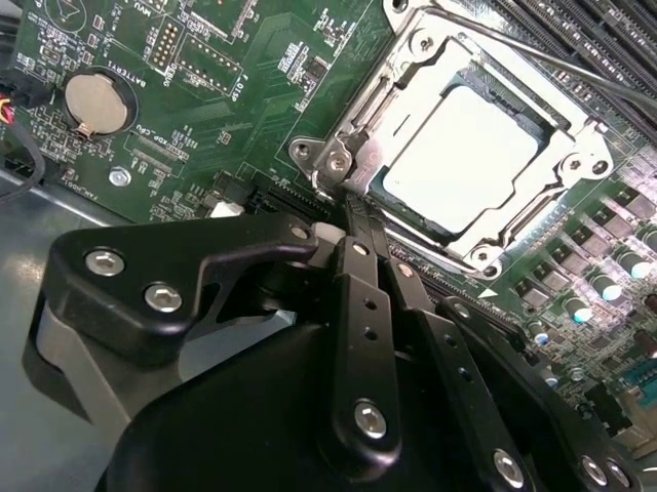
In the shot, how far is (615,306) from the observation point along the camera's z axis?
0.18 metres

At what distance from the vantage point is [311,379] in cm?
7.3

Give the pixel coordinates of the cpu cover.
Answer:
[574, 163]

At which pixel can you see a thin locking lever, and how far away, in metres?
[533, 50], 0.127 metres

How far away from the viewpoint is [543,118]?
5.46 inches

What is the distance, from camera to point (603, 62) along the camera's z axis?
128mm

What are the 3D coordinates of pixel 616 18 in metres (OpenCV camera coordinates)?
(0.088, -0.068, 0.122)

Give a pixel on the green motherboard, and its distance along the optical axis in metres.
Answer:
(257,62), 0.132 metres

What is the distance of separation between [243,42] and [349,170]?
0.05 m

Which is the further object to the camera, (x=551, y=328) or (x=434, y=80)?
(x=551, y=328)

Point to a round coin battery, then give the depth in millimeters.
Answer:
(93, 105), 133 millimeters

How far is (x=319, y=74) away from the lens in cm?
13.3

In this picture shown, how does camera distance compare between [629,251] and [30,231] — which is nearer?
[30,231]

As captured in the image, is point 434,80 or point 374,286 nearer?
point 374,286

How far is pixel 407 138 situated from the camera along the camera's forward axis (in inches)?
5.42

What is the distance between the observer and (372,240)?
0.13 metres

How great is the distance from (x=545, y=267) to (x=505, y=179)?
1.92 inches

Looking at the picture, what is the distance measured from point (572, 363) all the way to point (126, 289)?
0.21 meters

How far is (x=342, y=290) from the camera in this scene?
3.65 inches

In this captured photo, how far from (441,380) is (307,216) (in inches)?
3.50

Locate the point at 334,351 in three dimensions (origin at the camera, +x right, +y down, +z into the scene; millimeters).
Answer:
(1, 20, 75)
